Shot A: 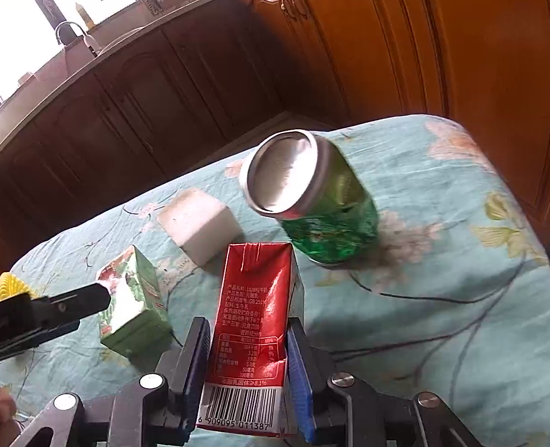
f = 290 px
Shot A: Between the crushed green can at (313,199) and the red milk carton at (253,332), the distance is 6 cm.
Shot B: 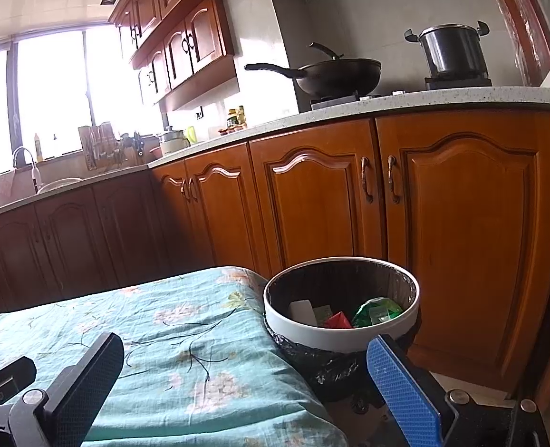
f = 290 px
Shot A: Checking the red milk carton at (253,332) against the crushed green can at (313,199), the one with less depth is the red milk carton.
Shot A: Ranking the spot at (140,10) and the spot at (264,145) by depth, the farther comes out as the spot at (140,10).
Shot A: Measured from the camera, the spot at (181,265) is 24 cm away.
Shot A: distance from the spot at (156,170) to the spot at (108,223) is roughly 102 cm
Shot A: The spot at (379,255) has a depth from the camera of 17 cm.
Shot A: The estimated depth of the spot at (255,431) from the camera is 8 cm.
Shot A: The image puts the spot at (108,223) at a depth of 37 cm.
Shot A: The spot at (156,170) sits 130 cm from the camera.
